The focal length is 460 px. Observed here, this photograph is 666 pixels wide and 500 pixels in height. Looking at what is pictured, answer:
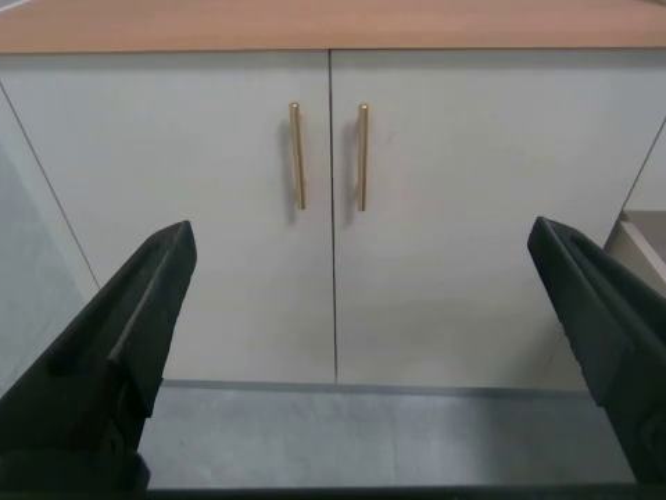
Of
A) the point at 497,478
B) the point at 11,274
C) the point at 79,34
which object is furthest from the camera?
the point at 497,478

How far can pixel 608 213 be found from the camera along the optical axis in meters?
0.64

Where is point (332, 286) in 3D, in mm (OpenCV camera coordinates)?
(-1, 62, 764)

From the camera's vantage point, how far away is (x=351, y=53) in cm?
50.8

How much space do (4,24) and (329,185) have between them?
1.487 ft

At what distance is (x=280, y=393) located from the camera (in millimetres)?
1065

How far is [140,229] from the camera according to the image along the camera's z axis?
692 mm

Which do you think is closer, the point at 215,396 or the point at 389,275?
the point at 389,275

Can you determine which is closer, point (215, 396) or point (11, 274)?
point (11, 274)

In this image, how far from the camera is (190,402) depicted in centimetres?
105.1

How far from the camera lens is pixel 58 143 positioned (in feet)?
1.97

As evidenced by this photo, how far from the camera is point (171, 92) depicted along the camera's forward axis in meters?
0.55

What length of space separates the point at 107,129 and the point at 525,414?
39.13 inches

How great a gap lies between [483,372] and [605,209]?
1.379ft

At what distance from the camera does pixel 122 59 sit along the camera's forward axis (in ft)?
1.72

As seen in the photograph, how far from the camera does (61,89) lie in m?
0.55

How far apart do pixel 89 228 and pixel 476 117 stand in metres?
0.58

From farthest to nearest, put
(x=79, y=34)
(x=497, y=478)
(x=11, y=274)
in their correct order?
(x=497, y=478) → (x=11, y=274) → (x=79, y=34)

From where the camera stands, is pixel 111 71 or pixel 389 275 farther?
pixel 389 275

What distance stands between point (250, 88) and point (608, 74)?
0.42 meters

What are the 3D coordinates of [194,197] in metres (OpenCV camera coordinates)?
(-0.199, -0.075, 0.652)

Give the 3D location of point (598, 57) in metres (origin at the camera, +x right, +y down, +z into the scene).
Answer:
(0.297, -0.215, 0.502)

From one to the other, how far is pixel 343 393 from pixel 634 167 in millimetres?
746
